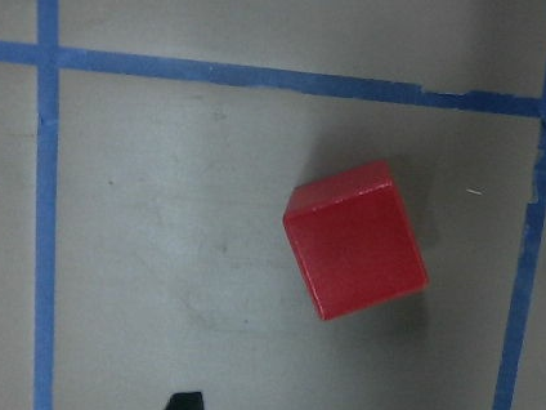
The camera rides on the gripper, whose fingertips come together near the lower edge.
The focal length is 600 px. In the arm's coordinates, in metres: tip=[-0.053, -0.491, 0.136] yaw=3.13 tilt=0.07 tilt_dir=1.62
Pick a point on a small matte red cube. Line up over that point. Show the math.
Small matte red cube: at (348, 227)
Going straight down, the gripper lands at: (366, 291)
Gap right in the image ≈ -0.007 m
Gap up in the image ≈ 0.028 m
Image right, in the arm's axes = (cos(yaw), sin(yaw)) = (cos(3.13), sin(3.13)) = (-1.000, 0.012)
Image up, in the arm's axes = (-sin(yaw), cos(yaw)) = (-0.012, -1.000)
Move = gap right · image right + gap up · image up = -0.007 · (-1.000, 0.012) + 0.028 · (-0.012, -1.000) = (0.007, -0.028) m
Target = tip + move = (-0.053, -0.491) + (0.007, -0.028) = (-0.046, -0.519) m
Distance to move = √(0.007² + (-0.028)²) = 0.029 m
Lined up to begin with (within 0.02 m)? 0.029 ≥ 0.02, so no
